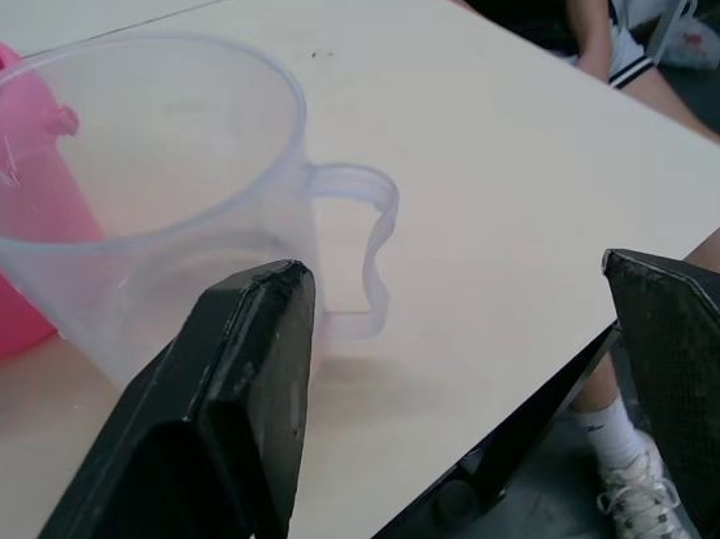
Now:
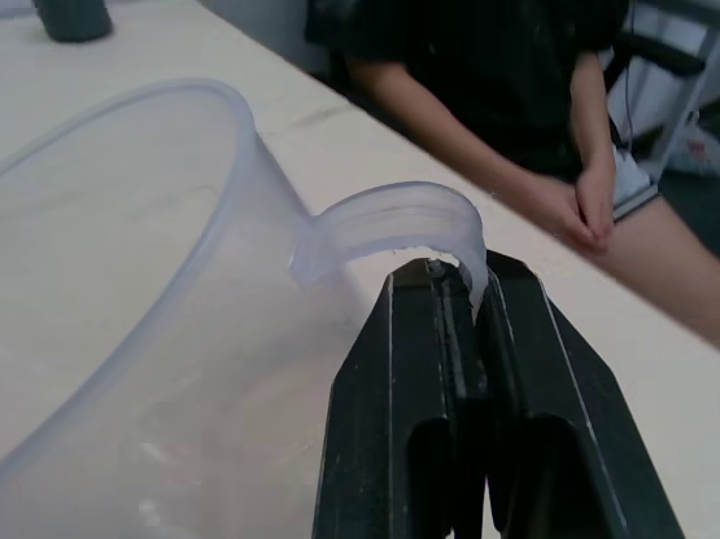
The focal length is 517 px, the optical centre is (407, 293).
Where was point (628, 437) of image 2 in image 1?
on the gripper
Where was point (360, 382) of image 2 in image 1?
on the gripper
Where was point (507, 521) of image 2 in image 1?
on the gripper
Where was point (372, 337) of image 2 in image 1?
on the gripper
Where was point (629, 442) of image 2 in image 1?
on the gripper
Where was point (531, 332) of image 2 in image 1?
on the gripper
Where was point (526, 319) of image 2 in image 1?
on the gripper
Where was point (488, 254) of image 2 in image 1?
on the gripper
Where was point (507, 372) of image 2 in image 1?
on the gripper
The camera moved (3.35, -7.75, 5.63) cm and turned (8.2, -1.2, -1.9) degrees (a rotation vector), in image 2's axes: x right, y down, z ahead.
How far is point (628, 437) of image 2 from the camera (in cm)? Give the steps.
Same point in image 1: it moves with the camera, so can't triangulate
Estimated depth: about 6.0 cm
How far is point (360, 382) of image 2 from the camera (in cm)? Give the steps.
Same point in image 1: it moves with the camera, so can't triangulate
Estimated depth: about 6.3 cm
